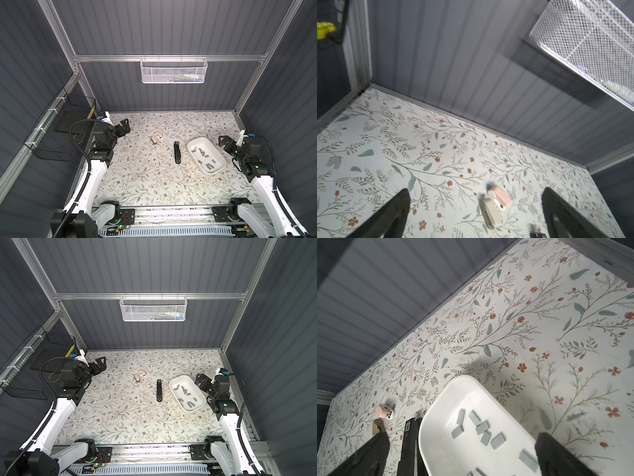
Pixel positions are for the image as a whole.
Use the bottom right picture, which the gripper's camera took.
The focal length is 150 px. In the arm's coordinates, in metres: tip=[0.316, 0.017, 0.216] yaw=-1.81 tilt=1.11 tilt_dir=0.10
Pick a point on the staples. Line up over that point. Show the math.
Staples: pixel (485, 434)
Spot straight below the gripper: (531, 446)
Gap right in the image ≈ -0.077 m
Gap up in the image ≈ 0.019 m
Image right, in the arm's axes = (cos(yaw), sin(yaw)) = (cos(-1.81), sin(-1.81)) = (-0.237, -0.972)
Image up, in the arm's axes = (-sin(yaw), cos(yaw)) = (0.972, -0.237)
Move = gap right × image right + gap up × image up = -0.077 × (-0.237, -0.972) + 0.019 × (0.972, -0.237) = (0.037, 0.070) m
Goal = tip + move = (0.316, 0.017) + (0.037, 0.070) = (0.353, 0.087) m
Distance to move = √(0.037² + 0.070²) = 0.079 m
Lined up before the move (within 0.02 m)? 0.079 ≥ 0.02, so no
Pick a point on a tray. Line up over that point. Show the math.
Tray: pixel (448, 456)
Spot straight below the gripper: (531, 446)
Gap right in the image ≈ -0.155 m
Gap up in the image ≈ -0.014 m
Image right, in the arm's axes = (cos(yaw), sin(yaw)) = (cos(-1.81), sin(-1.81)) = (-0.237, -0.972)
Image up, in the arm's axes = (-sin(yaw), cos(yaw)) = (0.972, -0.237)
Move = gap right × image right + gap up × image up = -0.155 × (-0.237, -0.972) + (-0.014) × (0.972, -0.237) = (0.023, 0.154) m
Goal = tip + move = (0.316, 0.017) + (0.023, 0.154) = (0.339, 0.171) m
Distance to move = √(0.023² + 0.154²) = 0.156 m
Lined up before the move (within 0.02 m)? 0.156 ≥ 0.02, so no
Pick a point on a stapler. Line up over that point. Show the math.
Stapler: pixel (409, 456)
Spot straight below the gripper: (531, 446)
Gap right in the image ≈ -0.238 m
Gap up in the image ≈ -0.014 m
Image right, in the arm's axes = (cos(yaw), sin(yaw)) = (cos(-1.81), sin(-1.81)) = (-0.237, -0.972)
Image up, in the arm's axes = (-sin(yaw), cos(yaw)) = (0.972, -0.237)
Move = gap right × image right + gap up × image up = -0.238 × (-0.237, -0.972) + (-0.014) × (0.972, -0.237) = (0.043, 0.235) m
Goal = tip + move = (0.316, 0.017) + (0.043, 0.235) = (0.359, 0.252) m
Distance to move = √(0.043² + 0.235²) = 0.239 m
Lined up before the move (within 0.02 m)? 0.239 ≥ 0.02, so no
